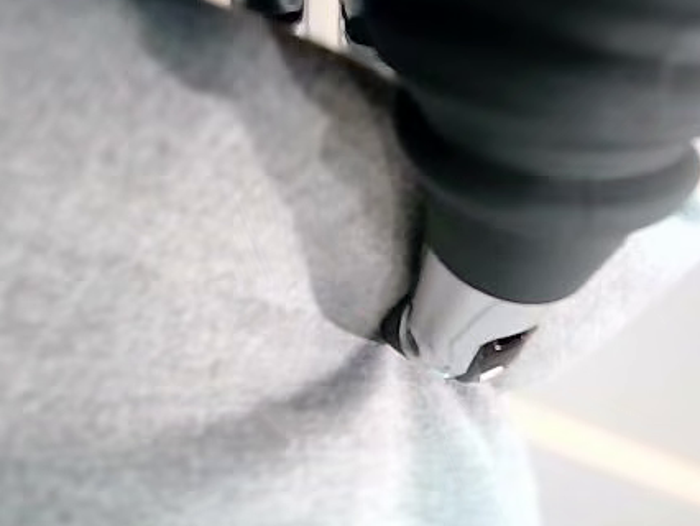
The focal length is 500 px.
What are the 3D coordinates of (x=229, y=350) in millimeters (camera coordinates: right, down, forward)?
(-24, 18, 99)

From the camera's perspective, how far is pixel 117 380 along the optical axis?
0.084m

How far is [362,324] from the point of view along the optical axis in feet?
0.369

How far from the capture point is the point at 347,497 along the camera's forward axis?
0.109 metres

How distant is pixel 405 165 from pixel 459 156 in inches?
1.06

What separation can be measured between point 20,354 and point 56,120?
3.5 centimetres

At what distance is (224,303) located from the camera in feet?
0.314

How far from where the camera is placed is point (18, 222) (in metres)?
0.072

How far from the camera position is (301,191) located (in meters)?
0.093

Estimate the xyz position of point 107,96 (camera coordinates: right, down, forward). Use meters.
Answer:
(-0.032, -0.022, 0.067)

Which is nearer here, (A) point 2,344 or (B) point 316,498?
(A) point 2,344

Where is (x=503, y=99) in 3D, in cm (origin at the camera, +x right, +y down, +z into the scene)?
(1.7, -1.8, 5.6)

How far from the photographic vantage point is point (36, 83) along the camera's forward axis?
0.061 metres

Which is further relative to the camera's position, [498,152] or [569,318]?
[569,318]

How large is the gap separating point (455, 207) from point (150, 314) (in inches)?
2.19

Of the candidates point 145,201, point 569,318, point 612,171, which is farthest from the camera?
point 569,318

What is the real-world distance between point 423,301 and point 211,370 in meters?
0.044

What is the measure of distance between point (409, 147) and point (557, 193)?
0.074 feet

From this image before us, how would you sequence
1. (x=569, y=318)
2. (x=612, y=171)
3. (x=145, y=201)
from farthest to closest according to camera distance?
(x=569, y=318) → (x=145, y=201) → (x=612, y=171)

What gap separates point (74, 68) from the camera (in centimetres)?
6.2

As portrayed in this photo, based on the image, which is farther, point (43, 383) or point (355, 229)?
point (355, 229)

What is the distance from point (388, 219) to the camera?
3.83 inches
